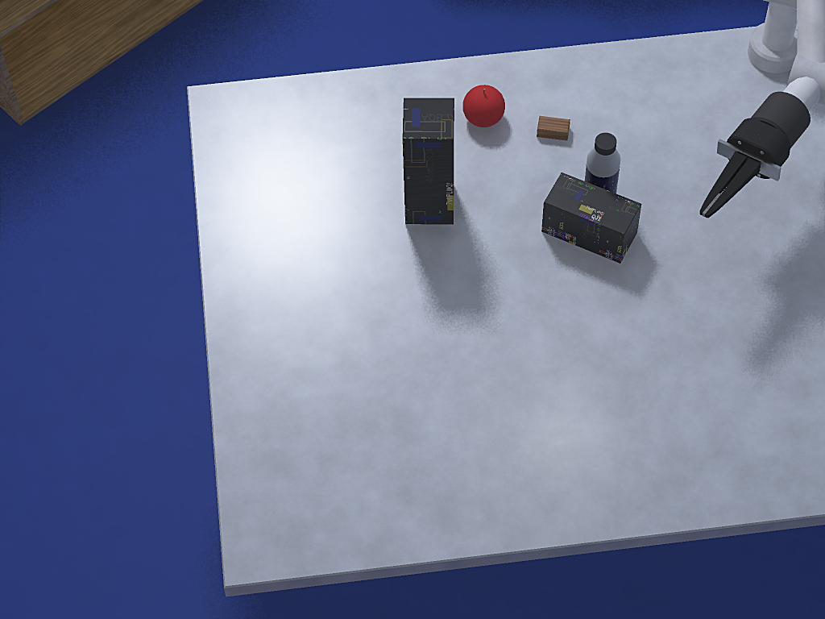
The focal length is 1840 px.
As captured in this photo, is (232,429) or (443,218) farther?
(443,218)

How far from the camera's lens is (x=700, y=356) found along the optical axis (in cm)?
251.1

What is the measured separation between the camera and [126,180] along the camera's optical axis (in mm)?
3551

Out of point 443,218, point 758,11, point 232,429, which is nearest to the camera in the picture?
point 232,429

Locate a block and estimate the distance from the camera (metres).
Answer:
[553,128], 2.701 metres

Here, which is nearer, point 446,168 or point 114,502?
point 446,168

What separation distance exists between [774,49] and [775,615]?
94.3cm

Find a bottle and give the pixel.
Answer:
[603,163]

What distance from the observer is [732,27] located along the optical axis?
3735 millimetres

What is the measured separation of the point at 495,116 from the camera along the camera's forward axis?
2.695 m

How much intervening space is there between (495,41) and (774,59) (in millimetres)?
1058

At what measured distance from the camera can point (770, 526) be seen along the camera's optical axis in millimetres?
2388

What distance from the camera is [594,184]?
2.599m

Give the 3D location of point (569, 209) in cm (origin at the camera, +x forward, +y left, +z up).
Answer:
(255.8, -21.8, 13.8)

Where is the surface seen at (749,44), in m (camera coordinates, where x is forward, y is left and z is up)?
(2.776, -0.508, 0.399)

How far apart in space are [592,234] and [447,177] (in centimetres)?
21.9

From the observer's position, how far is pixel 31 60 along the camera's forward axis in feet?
12.152

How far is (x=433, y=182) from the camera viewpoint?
2.552m

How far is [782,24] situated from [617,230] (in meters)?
0.437
